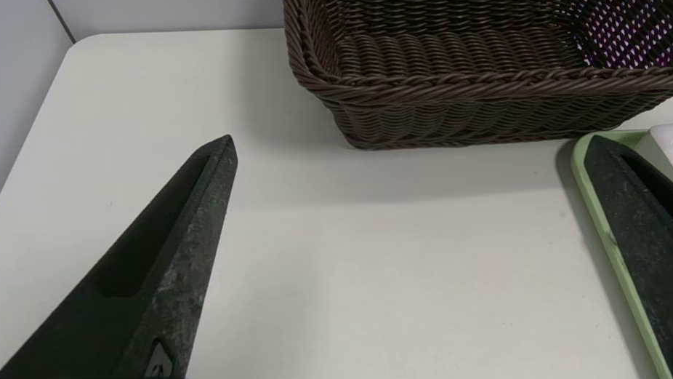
Operator: Quick check: how far is point (285,156) from point (598,36)? Answer in inches.
Robot: 11.7 in.
Operator: Checking: how far is point (145,49) from my camera right now? Answer in inches.
Robot: 17.8 in.
Operator: Estimate the distance from the camera to point (285,156). Answer in inches.
Robot: 14.6 in.
Operator: Pick the nearer of point (81,343) and point (598,36).
Robot: Point (81,343).
Operator: Could you check which is nearer to the camera, point (291,190) or point (259,91)?
Robot: Point (291,190).
Operator: What's the distance from my viewpoint to point (448,244)? Answer in inches.
Robot: 12.7 in.
Operator: Length of the straight line joining point (81,343) and point (448,244)? Answer in inches.
Robot: 11.0 in.
